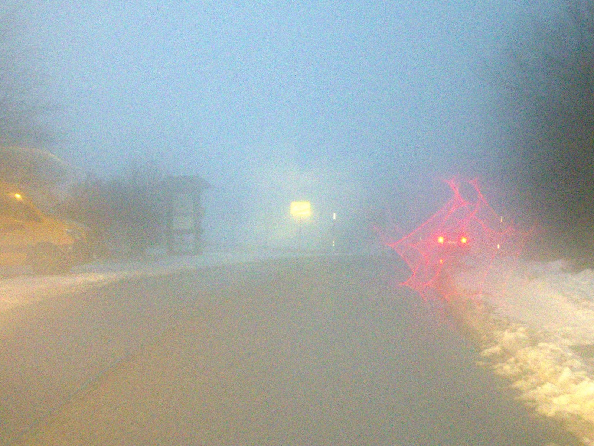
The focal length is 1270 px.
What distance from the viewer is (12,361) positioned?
12.1m

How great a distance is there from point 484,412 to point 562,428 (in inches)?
27.6

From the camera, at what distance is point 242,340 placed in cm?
1414

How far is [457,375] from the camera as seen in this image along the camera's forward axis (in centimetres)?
1156

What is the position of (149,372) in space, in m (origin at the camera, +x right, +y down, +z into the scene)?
(-1.35, 1.36, 11.64)

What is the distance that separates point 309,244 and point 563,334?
49.4 meters

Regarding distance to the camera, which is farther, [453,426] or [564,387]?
[564,387]

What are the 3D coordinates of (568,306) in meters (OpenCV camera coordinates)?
(3.97, 1.21, 18.65)

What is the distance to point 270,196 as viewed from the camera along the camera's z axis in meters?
63.6

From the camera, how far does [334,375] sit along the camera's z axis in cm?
1152

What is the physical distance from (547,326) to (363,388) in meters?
4.71

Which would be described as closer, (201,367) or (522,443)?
(522,443)

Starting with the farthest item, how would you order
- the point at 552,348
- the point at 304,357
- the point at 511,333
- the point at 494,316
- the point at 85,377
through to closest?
the point at 494,316, the point at 511,333, the point at 304,357, the point at 552,348, the point at 85,377

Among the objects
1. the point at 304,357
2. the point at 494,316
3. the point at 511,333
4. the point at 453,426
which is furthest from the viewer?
the point at 494,316

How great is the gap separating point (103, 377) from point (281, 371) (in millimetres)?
1652

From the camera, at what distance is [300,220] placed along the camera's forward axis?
209ft

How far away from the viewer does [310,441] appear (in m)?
8.28

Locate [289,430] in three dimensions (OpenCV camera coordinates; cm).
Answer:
(-5, 140, 864)

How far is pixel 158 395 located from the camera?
10.1 metres

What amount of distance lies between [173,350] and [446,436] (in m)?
5.50

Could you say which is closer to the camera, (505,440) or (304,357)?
(505,440)

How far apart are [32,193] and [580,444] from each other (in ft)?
75.7

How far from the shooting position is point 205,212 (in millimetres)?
45087
